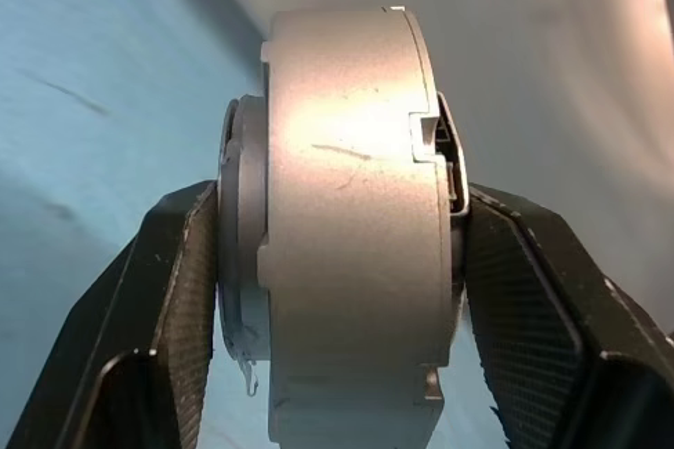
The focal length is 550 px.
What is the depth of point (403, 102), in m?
0.090
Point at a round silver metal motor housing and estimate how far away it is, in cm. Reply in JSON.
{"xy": [343, 185], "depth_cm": 8.3}
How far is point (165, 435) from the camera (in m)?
0.067
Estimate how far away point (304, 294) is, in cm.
8.1
